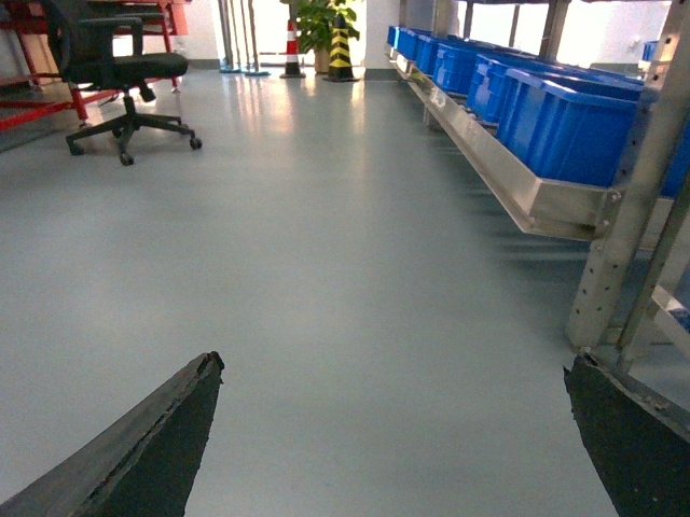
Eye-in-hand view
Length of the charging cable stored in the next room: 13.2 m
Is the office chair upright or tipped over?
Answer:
Upright
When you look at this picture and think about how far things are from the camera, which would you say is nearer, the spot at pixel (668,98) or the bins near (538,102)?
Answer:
spot at pixel (668,98)
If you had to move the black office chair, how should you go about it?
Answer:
Roll it gently on its casters
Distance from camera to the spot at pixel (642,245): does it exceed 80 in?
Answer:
No
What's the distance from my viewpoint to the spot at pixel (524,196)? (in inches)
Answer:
33.2
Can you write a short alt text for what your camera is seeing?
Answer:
A smooth grey floor stretches through an indoor work area, with metal shelving on the right and an office chair on the left.
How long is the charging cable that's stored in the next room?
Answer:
13.2 m
